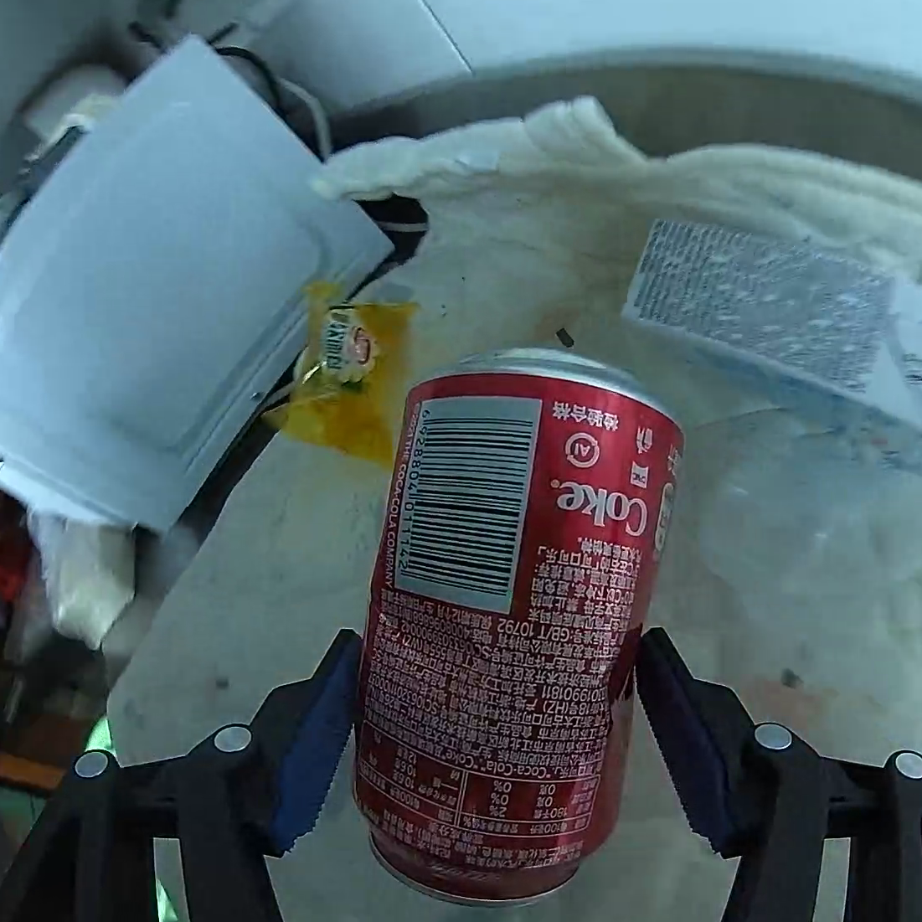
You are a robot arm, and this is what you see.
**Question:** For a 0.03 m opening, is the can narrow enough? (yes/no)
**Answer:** no

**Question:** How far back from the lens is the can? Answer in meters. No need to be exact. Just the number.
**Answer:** 0.09

